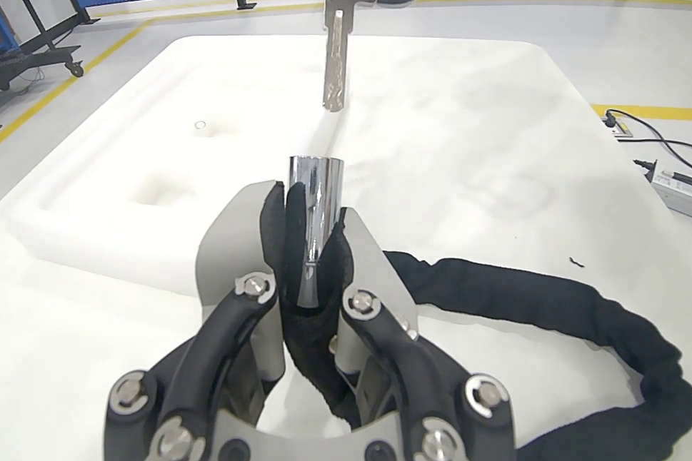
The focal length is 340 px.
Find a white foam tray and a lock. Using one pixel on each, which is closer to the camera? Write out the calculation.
White foam tray: pixel (88, 234), depth ≈ 22.3 cm
Lock: pixel (317, 190), depth ≈ 11.5 cm
Comparison: 11.5 < 22.3
Answer: lock
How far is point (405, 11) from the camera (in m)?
2.40
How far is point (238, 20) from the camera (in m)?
2.62
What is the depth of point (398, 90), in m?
0.43
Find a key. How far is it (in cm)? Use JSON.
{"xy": [335, 61], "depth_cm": 11.7}
